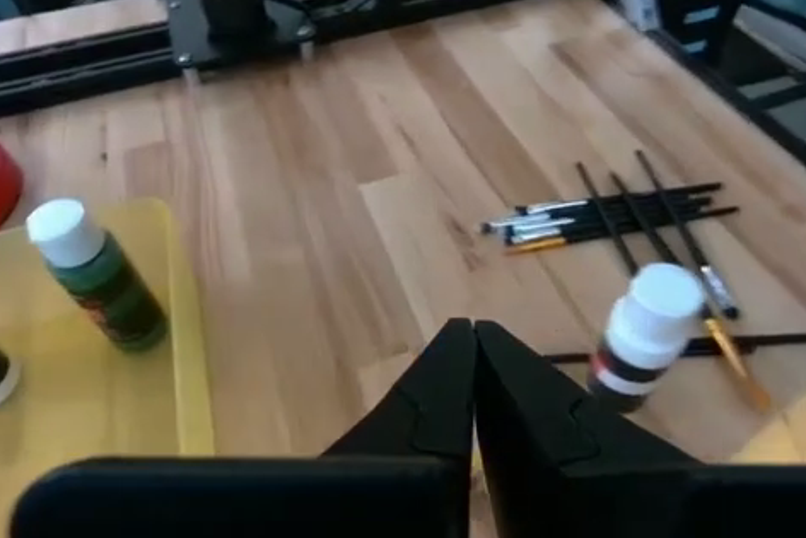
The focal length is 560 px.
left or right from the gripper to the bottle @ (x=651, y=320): Right
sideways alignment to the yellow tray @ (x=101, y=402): 19.2 centimeters to the left
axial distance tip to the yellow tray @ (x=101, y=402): 16.4 centimeters
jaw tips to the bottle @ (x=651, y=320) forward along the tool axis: 10.6 centimeters
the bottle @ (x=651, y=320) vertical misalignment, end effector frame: 4.4 centimeters down
